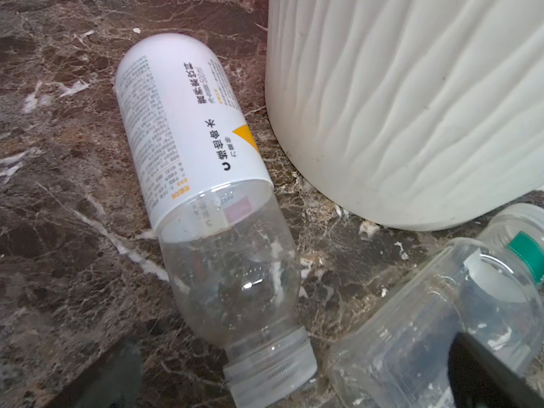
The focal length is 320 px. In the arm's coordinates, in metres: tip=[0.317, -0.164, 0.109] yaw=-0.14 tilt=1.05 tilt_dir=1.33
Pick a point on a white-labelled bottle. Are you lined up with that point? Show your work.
White-labelled bottle: pixel (220, 227)
Spot straight below the gripper: (267, 365)
Error right in the picture ≈ -0.025 m
Error up in the picture ≈ 0.051 m
Picture right, in the arm's axes = (cos(yaw), sin(yaw)) = (cos(-0.14), sin(-0.14)) = (0.990, -0.140)
Picture up, in the arm's axes = (-sin(yaw), cos(yaw)) = (0.140, 0.990)
Move = error right × picture right + error up × picture up = -0.025 × (0.990, -0.140) + 0.051 × (0.140, 0.990) = (-0.018, 0.054) m
New position = tip + move = (0.317, -0.164) + (-0.018, 0.054) = (0.299, -0.110) m
Distance to move = √((-0.018)² + 0.054²) = 0.057 m
Lined up (within 0.02 m)? 0.057 ≥ 0.02, so no
